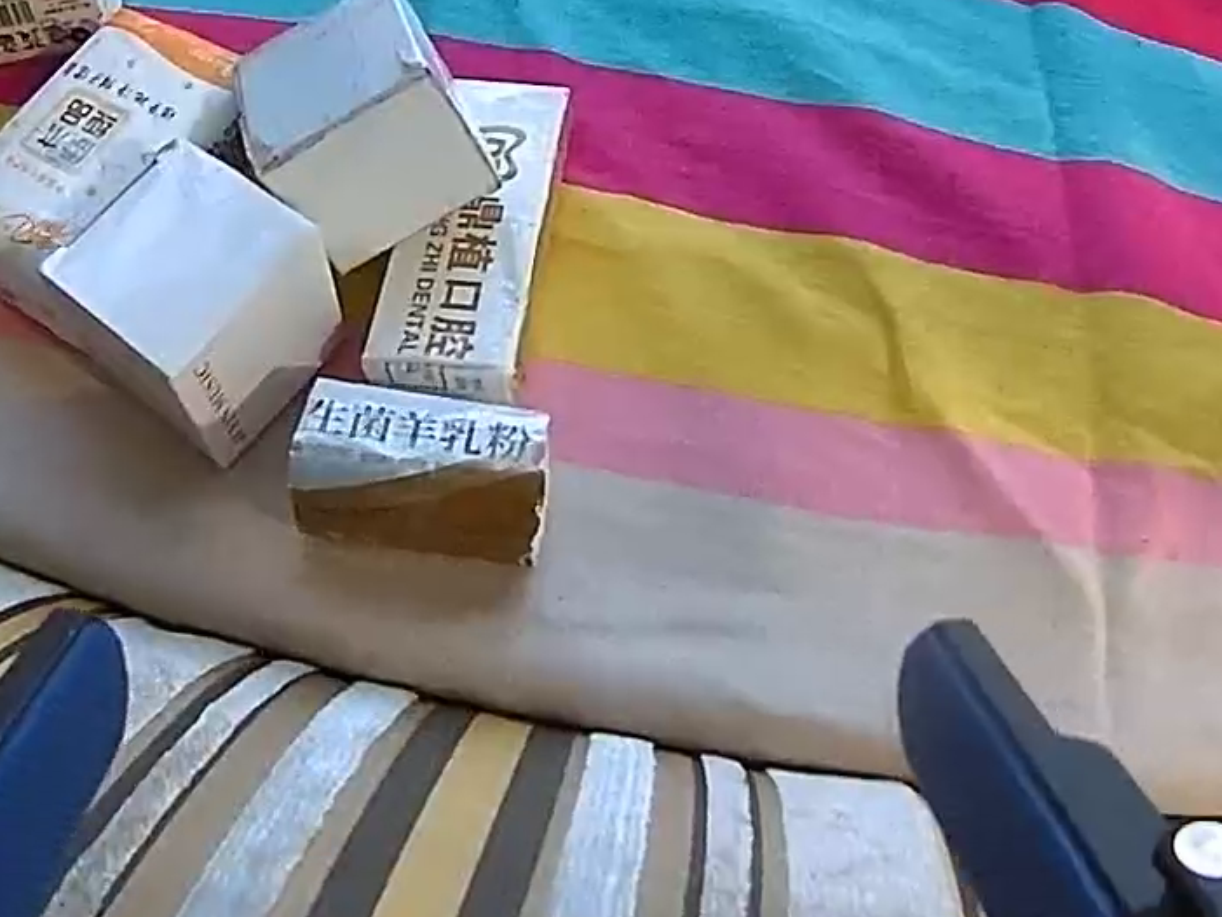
- Is it false that the small white box seen at (358,131) sits left of the photo's centre?
= no
- Swinging the camera left or right would put the small white box seen at (358,131) farther from the centre of view. Which is it?
= right
